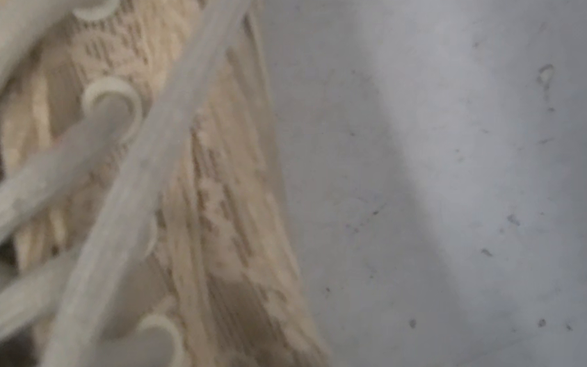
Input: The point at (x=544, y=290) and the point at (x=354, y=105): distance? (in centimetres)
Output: 6.2 cm
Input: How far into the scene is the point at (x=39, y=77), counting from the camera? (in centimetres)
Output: 5.7 cm
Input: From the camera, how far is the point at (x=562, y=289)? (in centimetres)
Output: 14.3 cm
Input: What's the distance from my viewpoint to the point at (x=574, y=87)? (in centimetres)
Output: 14.0 cm
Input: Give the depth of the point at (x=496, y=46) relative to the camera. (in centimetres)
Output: 13.5 cm
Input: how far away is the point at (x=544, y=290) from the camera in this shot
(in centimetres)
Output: 14.2 cm
